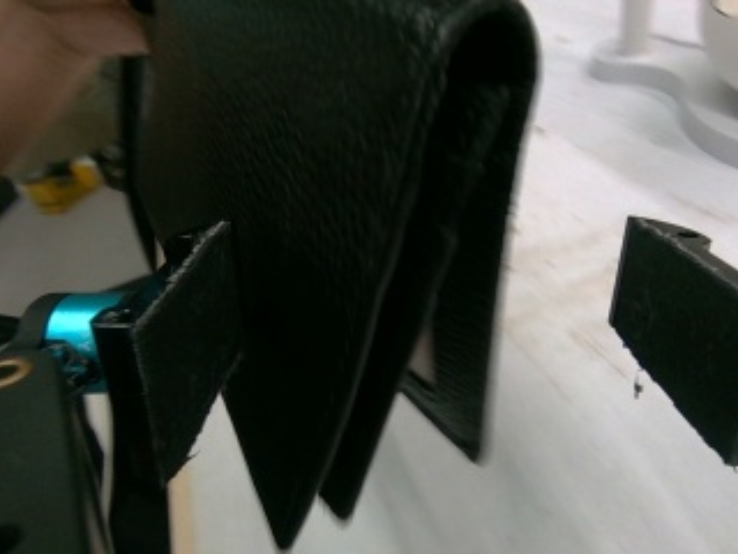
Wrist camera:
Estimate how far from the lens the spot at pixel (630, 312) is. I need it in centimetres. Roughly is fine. Depth: 10 centimetres.
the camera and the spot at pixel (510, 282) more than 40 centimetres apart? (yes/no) no
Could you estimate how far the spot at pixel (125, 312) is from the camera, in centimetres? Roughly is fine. The depth is 7 centimetres.
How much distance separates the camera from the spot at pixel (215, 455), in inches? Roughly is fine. The spot at pixel (215, 455) sits about 8 inches away.
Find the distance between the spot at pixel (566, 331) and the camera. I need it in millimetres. It's about 205 millimetres away.
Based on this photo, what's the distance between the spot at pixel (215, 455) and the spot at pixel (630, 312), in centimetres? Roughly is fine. approx 17 centimetres
